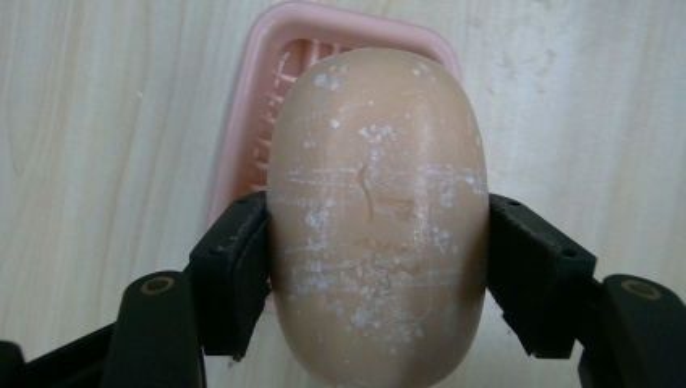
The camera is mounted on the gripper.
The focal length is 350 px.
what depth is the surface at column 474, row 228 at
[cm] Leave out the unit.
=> 8.2
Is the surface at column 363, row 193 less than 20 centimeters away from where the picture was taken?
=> Yes.
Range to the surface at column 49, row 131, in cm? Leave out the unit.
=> 16.8
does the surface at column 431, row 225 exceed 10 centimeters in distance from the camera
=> No.
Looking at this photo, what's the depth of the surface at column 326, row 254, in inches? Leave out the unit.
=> 3.0
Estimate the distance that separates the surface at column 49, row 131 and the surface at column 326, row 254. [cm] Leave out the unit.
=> 17.2
